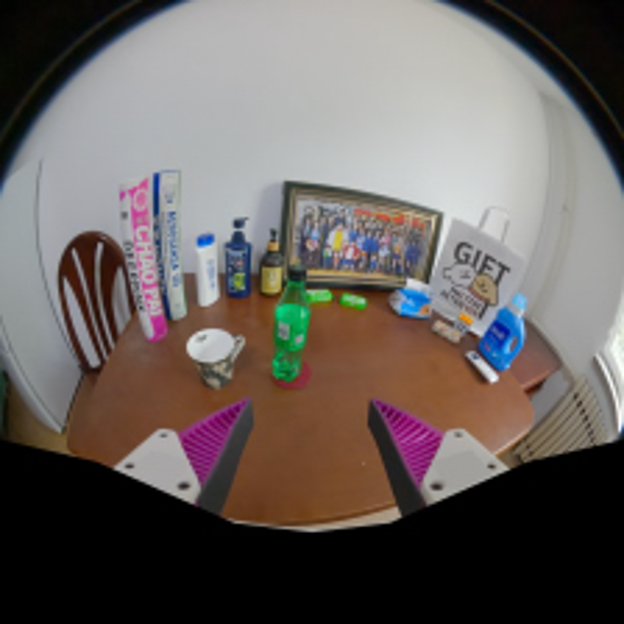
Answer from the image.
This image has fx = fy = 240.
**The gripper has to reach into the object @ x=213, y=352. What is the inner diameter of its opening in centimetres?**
8.6 centimeters.

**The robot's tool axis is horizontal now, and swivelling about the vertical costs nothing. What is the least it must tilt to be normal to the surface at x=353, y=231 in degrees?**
10 deg.

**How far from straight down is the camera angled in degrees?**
56 deg.

